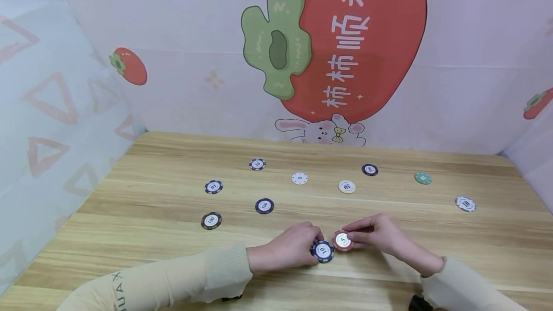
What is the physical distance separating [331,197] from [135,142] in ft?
1.75

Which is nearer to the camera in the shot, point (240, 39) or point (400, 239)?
point (400, 239)

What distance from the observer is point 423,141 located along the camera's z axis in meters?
0.58

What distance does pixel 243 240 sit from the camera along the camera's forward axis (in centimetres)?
45.6

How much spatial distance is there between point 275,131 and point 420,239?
426 mm

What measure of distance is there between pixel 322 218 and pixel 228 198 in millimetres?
209

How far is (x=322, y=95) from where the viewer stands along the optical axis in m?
0.52

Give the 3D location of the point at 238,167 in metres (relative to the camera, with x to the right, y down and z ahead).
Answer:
(-0.092, 0.034, 0.586)

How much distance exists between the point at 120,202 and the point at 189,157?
0.17m

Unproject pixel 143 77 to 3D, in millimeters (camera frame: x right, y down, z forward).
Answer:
(-297, -195, 552)

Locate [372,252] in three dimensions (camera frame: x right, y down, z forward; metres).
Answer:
(0.179, 0.202, 0.428)

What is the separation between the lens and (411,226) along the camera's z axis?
0.46 metres

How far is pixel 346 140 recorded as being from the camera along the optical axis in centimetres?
61.9

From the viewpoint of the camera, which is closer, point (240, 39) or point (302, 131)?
point (240, 39)

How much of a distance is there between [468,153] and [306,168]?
43.7 centimetres

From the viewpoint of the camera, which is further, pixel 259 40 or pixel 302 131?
pixel 302 131

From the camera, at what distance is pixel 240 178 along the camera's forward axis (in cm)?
56.3

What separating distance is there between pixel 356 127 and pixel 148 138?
1.806 feet

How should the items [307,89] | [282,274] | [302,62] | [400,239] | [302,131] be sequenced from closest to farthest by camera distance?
1. [400,239]
2. [282,274]
3. [302,62]
4. [307,89]
5. [302,131]

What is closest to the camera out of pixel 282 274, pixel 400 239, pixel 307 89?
pixel 400 239

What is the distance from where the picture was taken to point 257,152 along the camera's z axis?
61.8 centimetres

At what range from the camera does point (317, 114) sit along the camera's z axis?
0.56 metres

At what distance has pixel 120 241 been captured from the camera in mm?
470
